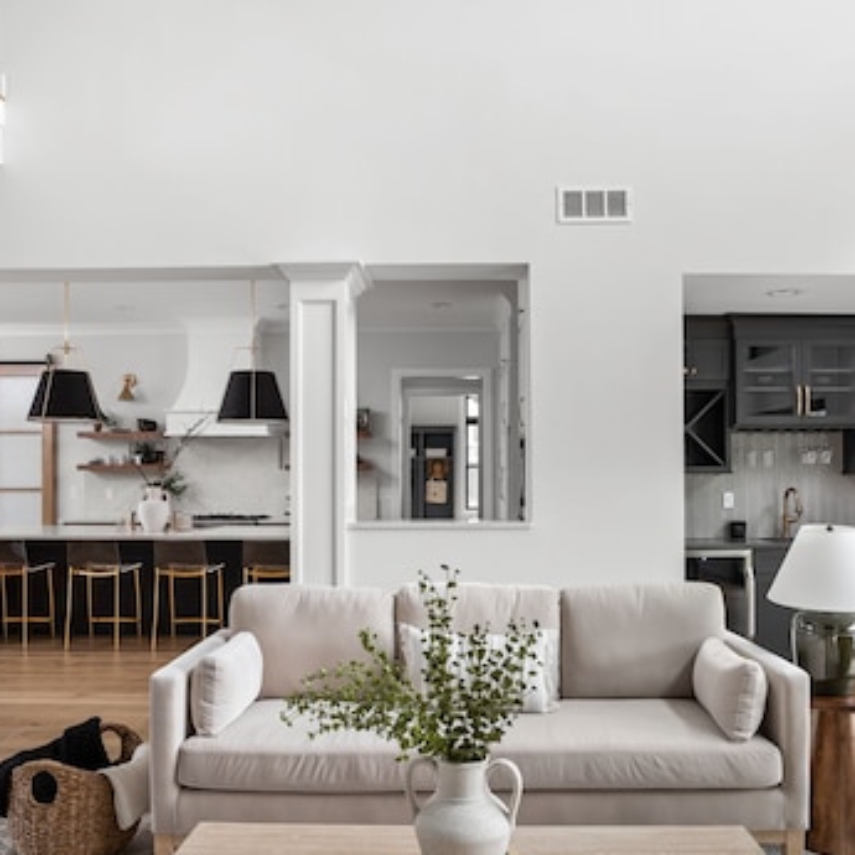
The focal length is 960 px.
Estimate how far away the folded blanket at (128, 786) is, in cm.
309.8
